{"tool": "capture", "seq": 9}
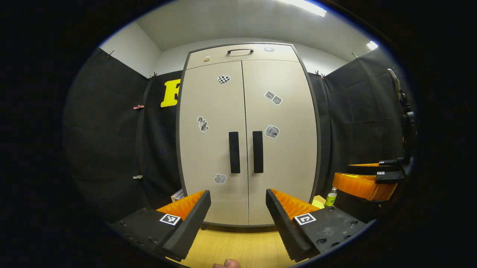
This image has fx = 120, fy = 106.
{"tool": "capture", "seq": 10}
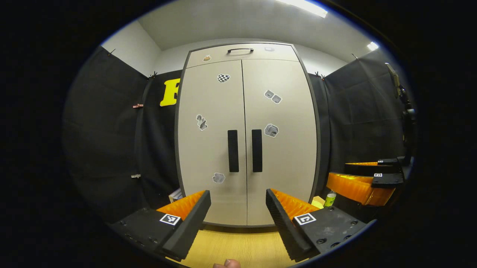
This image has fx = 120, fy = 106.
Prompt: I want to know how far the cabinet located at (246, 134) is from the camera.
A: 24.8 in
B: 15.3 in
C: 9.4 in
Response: B: 15.3 in

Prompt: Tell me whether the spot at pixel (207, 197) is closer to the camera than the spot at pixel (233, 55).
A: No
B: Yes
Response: B: Yes

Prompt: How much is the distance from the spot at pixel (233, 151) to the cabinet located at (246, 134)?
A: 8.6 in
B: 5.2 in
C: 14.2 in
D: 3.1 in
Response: D: 3.1 in

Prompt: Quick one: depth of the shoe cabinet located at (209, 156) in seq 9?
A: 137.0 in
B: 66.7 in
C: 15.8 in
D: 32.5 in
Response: C: 15.8 in

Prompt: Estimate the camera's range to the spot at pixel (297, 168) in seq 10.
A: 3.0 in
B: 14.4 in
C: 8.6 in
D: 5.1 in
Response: B: 14.4 in

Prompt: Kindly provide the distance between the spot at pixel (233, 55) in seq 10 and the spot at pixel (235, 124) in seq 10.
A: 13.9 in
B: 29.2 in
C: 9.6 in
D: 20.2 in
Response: A: 13.9 in

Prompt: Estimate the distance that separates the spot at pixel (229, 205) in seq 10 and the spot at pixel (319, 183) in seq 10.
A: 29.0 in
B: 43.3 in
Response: B: 43.3 in

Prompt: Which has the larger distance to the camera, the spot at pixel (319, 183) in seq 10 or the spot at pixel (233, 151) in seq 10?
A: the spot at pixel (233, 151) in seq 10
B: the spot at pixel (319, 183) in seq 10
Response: B: the spot at pixel (319, 183) in seq 10

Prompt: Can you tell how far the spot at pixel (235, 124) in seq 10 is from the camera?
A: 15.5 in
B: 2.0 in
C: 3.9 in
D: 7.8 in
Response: A: 15.5 in

